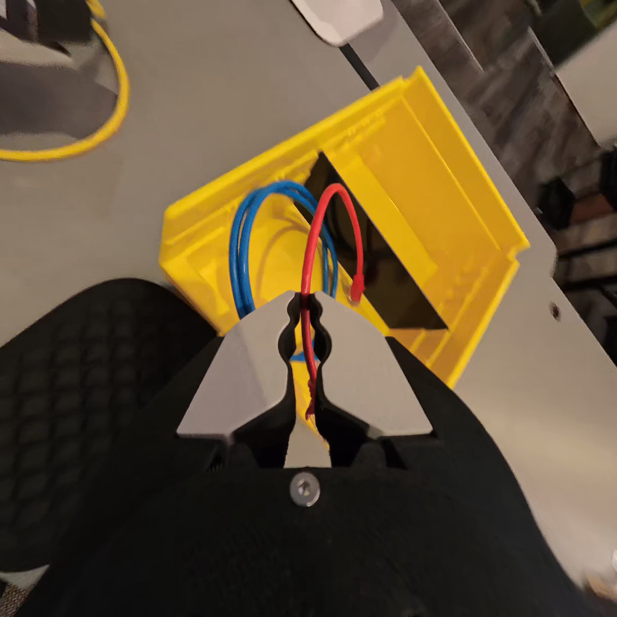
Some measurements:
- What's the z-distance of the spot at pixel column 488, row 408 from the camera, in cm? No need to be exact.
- 40 cm
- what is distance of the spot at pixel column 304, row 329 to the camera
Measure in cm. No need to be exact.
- 14 cm
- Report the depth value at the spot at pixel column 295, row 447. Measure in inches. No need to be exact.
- 10 in
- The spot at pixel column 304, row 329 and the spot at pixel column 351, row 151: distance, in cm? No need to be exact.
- 24 cm
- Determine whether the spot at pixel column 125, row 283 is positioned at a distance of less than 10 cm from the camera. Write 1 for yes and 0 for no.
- 0
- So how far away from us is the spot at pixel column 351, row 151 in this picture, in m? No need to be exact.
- 0.29 m
